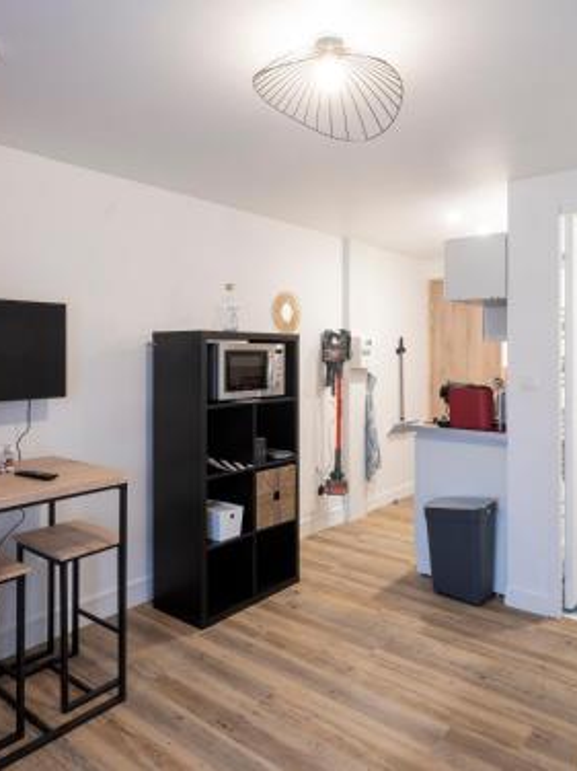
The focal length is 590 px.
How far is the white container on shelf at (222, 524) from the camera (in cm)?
310.9
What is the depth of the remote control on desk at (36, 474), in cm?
231.6
